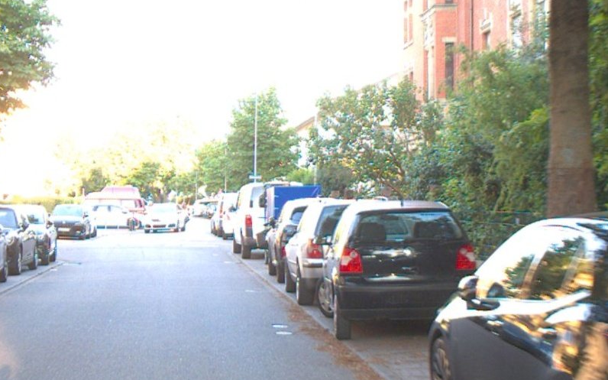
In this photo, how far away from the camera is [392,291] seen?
1318 centimetres

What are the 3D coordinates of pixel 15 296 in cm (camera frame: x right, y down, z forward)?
(-469, 165, 1975)

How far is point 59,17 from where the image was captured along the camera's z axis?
3150 centimetres

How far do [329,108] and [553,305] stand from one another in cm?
3006

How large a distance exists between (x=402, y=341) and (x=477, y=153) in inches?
409

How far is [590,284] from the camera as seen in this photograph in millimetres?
6223

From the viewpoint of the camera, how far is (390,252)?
530 inches

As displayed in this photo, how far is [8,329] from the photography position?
14.7 metres

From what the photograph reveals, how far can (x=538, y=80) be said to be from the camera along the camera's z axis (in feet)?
67.6

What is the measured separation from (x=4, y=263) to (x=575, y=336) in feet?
60.3

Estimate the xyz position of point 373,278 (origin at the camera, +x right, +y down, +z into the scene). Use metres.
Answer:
(0.74, 0.92, 13.51)

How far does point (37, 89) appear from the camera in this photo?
109 ft

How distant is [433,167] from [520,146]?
24.2ft

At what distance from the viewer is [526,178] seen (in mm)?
22998

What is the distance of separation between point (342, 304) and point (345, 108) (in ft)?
78.3

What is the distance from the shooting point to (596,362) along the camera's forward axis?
5.70 metres

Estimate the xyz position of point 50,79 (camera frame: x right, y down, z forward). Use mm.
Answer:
(-6793, -2832, 32709)
